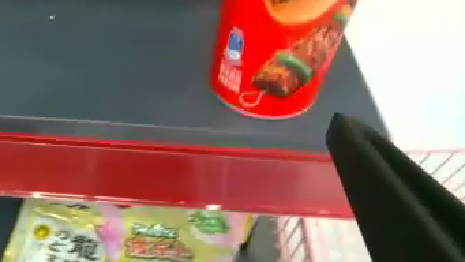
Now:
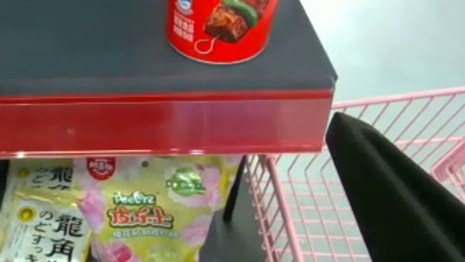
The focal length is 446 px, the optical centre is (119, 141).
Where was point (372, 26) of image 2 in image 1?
[409, 59]
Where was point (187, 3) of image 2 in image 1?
[237, 53]
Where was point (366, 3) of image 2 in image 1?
[403, 34]
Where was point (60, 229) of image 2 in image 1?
[75, 251]
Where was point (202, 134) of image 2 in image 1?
[240, 191]
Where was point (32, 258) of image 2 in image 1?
out of view
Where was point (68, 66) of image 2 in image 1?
[104, 107]
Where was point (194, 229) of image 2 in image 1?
out of view
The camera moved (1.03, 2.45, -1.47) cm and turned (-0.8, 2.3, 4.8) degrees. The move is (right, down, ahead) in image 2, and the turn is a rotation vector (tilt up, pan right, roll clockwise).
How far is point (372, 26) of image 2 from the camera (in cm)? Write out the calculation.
In image 1: (409, 59)
Lens distortion: small
Without the rotation = (409, 59) rotated by (0.8, -2.3, -4.8) degrees = (377, 32)
Shift in y = 32 - 26 = 6 px, too small to triangulate
Depth ~ 174.2 cm
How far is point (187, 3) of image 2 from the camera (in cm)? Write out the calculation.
In image 1: (237, 53)
Lens distortion: small
Without the rotation = (237, 53) rotated by (0.8, -2.3, -4.8) degrees = (210, 39)
Shift in y = 39 - 3 = 36 px
Pixels from centre = 39 - 141 = -102 px
Depth = (focal length * move down - pixels from centre * move ahead) / shift = (446 * 2.45 - (-102) * (-1.47)) / 36 = (1092.7 - 149.94) / 36 = 942.76 / 36 = 26.2 cm
